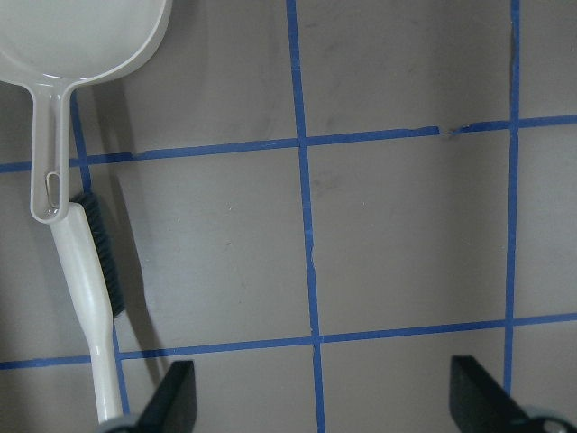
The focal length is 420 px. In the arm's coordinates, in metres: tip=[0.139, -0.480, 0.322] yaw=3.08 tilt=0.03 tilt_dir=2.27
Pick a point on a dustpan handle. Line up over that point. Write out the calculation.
Dustpan handle: pixel (50, 124)
Where the gripper would land: (296, 231)
Offset right in the picture: about -0.235 m
Offset up in the picture: about 0.121 m
Picture right, in the arm's axes = (cos(yaw), sin(yaw)) = (cos(3.08), sin(3.08)) = (-0.998, 0.062)
Picture up, in the arm's axes = (-sin(yaw), cos(yaw)) = (-0.062, -0.998)
Move = offset right * picture right + offset up * picture up = -0.235 * (-0.998, 0.062) + 0.121 * (-0.062, -0.998) = (0.227, -0.135) m
New position = tip + move = (0.139, -0.480) + (0.227, -0.135) = (0.366, -0.615) m
Distance to move = sqrt(0.227^2 + (-0.135)^2) = 0.264 m
Lined up already (within 0.02 m)? 0.264 >= 0.02, so no
